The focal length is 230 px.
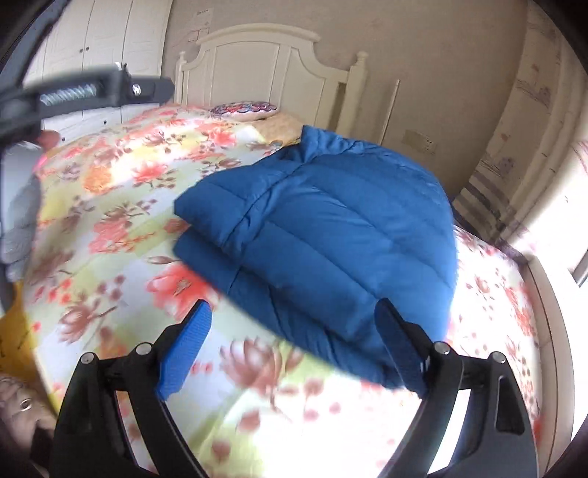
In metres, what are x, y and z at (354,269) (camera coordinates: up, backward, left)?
(-0.019, -0.147, -0.040)

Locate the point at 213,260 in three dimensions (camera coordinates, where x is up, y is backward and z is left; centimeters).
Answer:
(-1.8, -20.3, 7.5)

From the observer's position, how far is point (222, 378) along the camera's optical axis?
0.16 meters

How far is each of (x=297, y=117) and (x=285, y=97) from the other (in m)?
0.14

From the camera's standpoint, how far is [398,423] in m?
0.14

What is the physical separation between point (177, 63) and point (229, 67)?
27.08 inches

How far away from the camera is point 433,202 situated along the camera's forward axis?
0.22m

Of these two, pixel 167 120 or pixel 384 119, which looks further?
pixel 384 119

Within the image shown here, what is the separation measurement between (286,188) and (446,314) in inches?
6.57

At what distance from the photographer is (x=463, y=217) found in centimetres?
70.3

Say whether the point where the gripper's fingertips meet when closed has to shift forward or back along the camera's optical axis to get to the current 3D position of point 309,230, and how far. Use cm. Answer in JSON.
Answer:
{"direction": "forward", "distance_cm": 3.2}

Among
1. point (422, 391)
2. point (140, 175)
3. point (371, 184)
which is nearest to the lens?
point (422, 391)

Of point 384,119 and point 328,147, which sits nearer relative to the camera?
point 328,147

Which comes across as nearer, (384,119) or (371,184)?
(371,184)

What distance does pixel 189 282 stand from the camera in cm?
21.9

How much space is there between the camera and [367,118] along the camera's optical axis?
3.100 feet

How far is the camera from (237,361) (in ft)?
0.56

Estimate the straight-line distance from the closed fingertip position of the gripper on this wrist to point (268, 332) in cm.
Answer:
8.4

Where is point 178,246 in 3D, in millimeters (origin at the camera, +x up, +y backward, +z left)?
(-6, -223, 126)

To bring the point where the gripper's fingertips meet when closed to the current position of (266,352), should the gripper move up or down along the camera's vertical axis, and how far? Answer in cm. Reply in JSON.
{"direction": "down", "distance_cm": 6.0}

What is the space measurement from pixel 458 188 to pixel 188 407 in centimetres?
121.6

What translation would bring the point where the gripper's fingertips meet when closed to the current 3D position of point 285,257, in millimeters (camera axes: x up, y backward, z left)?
(26, -24, 7)

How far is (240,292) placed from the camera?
19.3cm

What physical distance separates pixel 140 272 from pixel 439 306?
0.964 ft

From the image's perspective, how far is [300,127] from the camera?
106.5 centimetres

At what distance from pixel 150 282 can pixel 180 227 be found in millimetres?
95

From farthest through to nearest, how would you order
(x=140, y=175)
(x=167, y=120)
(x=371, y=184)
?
(x=167, y=120) → (x=140, y=175) → (x=371, y=184)
